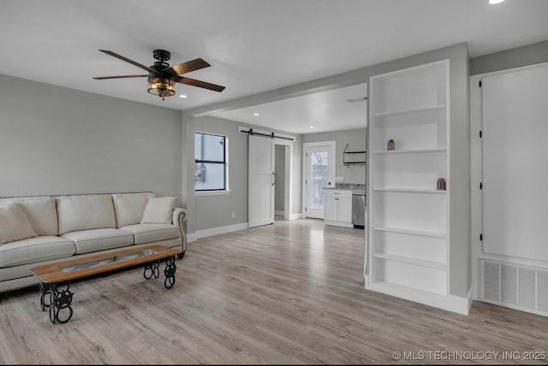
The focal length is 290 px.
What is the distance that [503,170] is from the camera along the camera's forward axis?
2.79 m

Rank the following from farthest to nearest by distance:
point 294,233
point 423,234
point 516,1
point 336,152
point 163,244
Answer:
point 336,152 → point 294,233 → point 163,244 → point 423,234 → point 516,1

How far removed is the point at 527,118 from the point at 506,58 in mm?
632

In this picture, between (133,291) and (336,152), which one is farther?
(336,152)

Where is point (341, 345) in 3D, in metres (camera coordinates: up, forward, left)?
(-1.19, 2.08, -0.49)

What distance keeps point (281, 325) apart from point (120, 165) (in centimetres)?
372

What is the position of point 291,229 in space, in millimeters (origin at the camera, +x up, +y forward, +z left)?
(-1098, 6715, -413)

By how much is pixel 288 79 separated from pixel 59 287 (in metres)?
3.65

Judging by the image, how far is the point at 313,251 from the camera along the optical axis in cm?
473

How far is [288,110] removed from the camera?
5.36m

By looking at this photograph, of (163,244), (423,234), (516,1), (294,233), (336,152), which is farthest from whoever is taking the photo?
(336,152)

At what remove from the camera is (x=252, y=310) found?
2.62 metres

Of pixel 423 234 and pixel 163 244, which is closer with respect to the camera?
pixel 423 234

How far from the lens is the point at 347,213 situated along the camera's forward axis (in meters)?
6.97

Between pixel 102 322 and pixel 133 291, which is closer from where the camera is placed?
pixel 102 322

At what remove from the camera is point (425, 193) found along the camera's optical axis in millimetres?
2988

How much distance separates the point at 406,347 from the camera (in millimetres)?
2070

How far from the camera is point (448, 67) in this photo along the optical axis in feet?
8.92

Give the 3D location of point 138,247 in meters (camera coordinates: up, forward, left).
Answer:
(-0.86, 3.80, 1.81)

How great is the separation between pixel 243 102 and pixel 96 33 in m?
2.25

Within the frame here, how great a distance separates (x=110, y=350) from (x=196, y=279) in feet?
4.67

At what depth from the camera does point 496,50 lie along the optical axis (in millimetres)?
2791

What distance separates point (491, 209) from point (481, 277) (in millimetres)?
701
